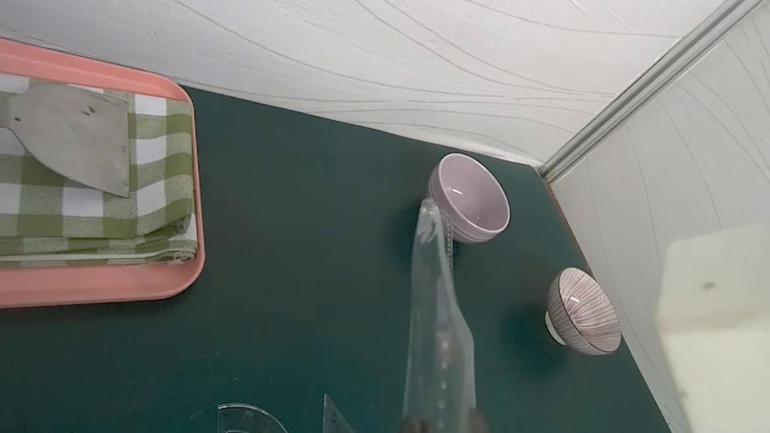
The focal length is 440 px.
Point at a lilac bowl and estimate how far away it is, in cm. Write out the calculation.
Location: (469, 196)
Edge pixels: (444, 157), (492, 237)
Size in pixels = sqrt((492 - 444)**2 + (237 - 157)**2) = 93 px
Actual size ~ 11.3 cm
Depth = focal length * actual size / size in pixels = 440 * 11.3 / 93 = 53.5 cm
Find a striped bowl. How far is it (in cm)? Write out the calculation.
Location: (592, 335)
Edge pixels: (553, 280), (606, 353)
Size in pixels = sqrt((606 - 553)**2 + (353 - 280)**2) = 90 px
Actual size ~ 10.8 cm
Depth = focal length * actual size / size in pixels = 440 * 10.8 / 90 = 52.8 cm
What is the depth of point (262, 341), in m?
0.367
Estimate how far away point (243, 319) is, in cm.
36.8
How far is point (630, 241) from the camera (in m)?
0.751
